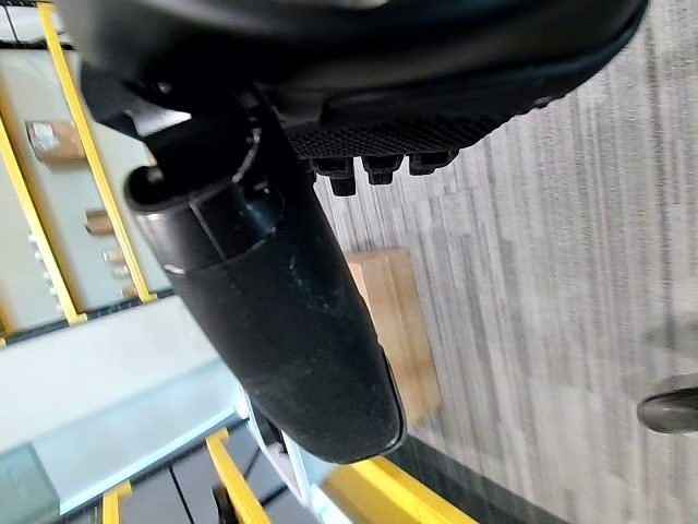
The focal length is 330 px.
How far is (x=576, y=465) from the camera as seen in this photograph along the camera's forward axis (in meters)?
0.721

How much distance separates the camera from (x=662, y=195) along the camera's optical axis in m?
0.493

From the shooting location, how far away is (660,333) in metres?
0.543

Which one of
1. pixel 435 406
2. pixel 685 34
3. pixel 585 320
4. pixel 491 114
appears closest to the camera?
pixel 491 114

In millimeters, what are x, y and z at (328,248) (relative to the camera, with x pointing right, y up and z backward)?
(-4, 5, -72)

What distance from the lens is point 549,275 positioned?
2.184 feet

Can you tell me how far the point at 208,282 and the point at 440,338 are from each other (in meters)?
0.954

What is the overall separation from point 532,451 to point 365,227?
76.0 cm

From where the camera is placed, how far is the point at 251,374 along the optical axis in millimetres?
72

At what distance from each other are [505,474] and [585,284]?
0.582m

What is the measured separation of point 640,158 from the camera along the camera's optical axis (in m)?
0.499

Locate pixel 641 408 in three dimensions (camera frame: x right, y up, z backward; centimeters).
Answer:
(52.7, -24.7, -59.0)

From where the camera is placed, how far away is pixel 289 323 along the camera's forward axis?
0.224ft

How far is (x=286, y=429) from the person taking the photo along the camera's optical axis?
82 mm

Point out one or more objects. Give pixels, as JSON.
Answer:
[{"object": "carton", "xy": [397, 328]}, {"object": "dark shoe", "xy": [666, 412]}]

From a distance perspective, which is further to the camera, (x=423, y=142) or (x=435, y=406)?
(x=435, y=406)

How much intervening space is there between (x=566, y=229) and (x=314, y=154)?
2.225ft

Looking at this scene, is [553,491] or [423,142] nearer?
[423,142]
